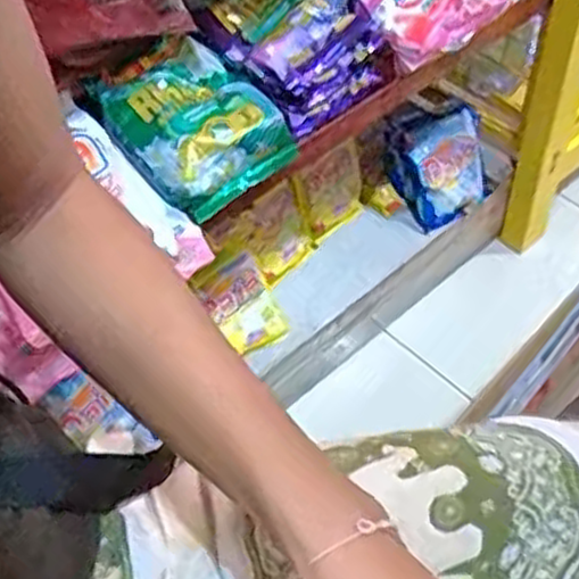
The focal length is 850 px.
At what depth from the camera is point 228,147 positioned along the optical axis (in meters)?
0.754

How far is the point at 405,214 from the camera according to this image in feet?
4.136

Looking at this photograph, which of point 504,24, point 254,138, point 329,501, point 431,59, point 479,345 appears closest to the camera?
point 329,501

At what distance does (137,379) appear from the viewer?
14.29 inches

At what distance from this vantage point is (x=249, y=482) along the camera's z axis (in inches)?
12.98

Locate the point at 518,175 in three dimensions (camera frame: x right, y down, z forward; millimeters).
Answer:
(342, -170, 1274)

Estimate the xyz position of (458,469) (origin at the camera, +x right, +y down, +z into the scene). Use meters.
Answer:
(0.096, 0.101, 0.490)

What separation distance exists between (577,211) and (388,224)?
0.420 metres

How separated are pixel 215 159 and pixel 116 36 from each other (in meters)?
0.191

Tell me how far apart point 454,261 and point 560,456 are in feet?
2.440

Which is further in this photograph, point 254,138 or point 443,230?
point 443,230

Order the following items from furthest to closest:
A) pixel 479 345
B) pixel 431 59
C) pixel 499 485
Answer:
pixel 479 345, pixel 431 59, pixel 499 485

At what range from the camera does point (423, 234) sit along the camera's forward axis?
4.097ft

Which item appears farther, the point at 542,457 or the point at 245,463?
the point at 542,457

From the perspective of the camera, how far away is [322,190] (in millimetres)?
1196

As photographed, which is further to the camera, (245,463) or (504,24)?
(504,24)

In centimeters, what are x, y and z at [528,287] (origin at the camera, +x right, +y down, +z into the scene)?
(45.1, -0.5, 162.0)

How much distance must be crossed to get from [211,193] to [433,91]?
66.9cm

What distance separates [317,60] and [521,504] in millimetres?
482

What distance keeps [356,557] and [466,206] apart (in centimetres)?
96.6

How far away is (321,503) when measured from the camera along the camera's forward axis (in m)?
0.319

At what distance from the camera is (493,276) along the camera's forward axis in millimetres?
1649

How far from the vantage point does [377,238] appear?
4.168ft
